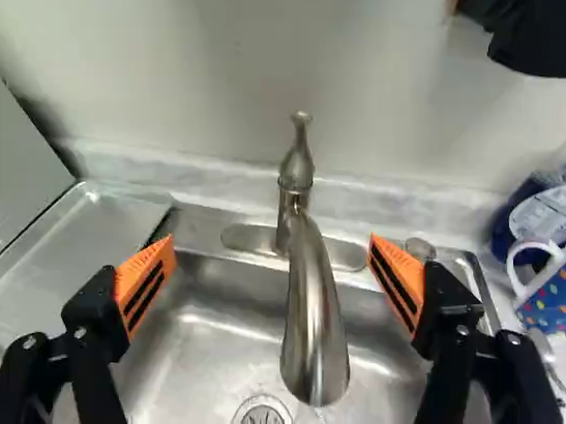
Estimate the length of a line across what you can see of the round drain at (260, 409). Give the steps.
True span ≈ 9.1 cm
Endpoints: (237, 409), (287, 409)
Span in the image = 287 − 237 = 50 px
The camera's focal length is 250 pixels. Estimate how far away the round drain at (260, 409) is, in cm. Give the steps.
Depth = focal length × true span / span in the image = 250 × 9.1 / 50 = 45.5 cm
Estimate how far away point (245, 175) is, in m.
0.464
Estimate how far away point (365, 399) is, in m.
0.442
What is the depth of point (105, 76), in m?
0.409
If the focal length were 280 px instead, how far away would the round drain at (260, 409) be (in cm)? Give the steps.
Depth = focal length × true span / span in the image = 280 × 9.1 / 50 = 51.0 cm
